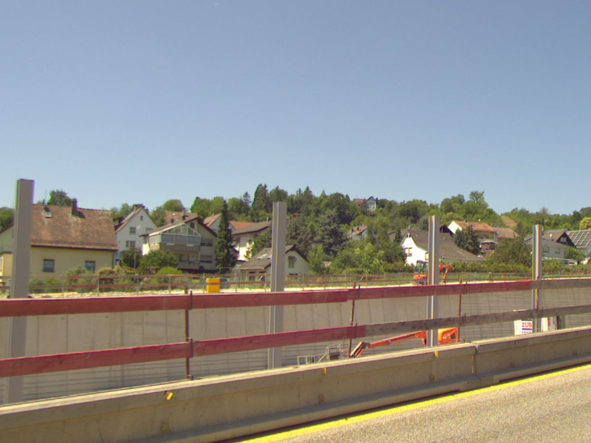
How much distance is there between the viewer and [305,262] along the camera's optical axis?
7516cm

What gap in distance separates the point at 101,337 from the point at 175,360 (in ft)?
13.4

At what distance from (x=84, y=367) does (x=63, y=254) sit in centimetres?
3503

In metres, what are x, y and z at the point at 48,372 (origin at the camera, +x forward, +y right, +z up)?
(30.09, -11.88, -7.11)

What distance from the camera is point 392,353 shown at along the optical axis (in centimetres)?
4183

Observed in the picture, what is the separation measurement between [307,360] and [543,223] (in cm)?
2242

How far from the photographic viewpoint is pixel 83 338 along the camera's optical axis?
3133cm

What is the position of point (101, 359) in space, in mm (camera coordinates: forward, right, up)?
(31488, -9836, -6906)

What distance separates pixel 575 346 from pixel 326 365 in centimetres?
3088

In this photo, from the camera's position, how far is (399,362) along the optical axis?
38.5 metres

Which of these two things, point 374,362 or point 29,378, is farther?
point 374,362

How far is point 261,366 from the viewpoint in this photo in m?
36.2

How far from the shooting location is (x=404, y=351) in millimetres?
35450

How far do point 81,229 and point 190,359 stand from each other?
36.5m

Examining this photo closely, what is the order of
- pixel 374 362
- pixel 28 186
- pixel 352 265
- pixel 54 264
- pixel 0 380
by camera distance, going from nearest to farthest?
pixel 28 186 < pixel 0 380 < pixel 374 362 < pixel 54 264 < pixel 352 265

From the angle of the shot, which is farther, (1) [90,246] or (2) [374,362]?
(1) [90,246]

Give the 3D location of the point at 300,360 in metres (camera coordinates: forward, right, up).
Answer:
(37.69, 0.42, -8.62)

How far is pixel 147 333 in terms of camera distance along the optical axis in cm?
3311

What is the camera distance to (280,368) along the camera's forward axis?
36114 mm

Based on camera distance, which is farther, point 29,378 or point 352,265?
point 352,265

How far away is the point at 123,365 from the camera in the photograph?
105 ft

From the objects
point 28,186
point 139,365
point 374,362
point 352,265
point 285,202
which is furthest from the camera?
point 352,265

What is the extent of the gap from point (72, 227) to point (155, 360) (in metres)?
36.9
